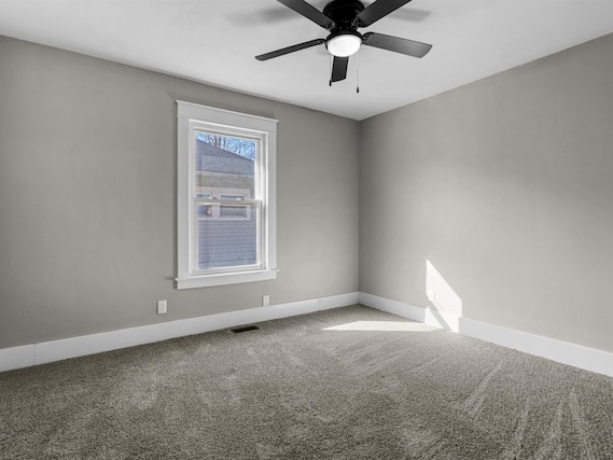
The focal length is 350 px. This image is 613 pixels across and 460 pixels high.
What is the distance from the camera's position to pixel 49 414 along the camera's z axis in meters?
2.07

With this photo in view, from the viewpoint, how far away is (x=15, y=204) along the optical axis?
2.72 m

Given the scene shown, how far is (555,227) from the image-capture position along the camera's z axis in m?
3.03

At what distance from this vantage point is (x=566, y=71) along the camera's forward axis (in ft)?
9.66

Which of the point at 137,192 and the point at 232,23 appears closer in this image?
the point at 232,23

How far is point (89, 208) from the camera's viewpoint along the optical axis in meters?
3.03

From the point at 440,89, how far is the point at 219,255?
3.06m

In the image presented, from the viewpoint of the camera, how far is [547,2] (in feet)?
7.61

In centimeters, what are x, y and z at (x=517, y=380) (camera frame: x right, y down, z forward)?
(159, 114, 262)

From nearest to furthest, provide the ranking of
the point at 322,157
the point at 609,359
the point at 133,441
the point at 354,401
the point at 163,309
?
the point at 133,441, the point at 354,401, the point at 609,359, the point at 163,309, the point at 322,157

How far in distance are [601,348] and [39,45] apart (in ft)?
16.9

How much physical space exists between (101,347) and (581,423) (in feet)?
11.8

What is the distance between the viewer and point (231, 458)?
172 cm

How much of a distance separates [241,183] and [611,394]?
3.70m

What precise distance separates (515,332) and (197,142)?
146 inches

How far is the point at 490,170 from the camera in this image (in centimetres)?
349

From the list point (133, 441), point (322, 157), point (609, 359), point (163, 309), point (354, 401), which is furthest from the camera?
point (322, 157)

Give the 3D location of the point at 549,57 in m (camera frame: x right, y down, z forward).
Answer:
(2.12, -1.50, 3.04)

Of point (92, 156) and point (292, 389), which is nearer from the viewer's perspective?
point (292, 389)

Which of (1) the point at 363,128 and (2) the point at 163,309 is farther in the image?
(1) the point at 363,128

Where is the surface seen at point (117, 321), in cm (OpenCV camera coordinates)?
(-175, 85, 318)

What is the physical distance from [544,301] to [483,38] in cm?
230

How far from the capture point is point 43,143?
111 inches
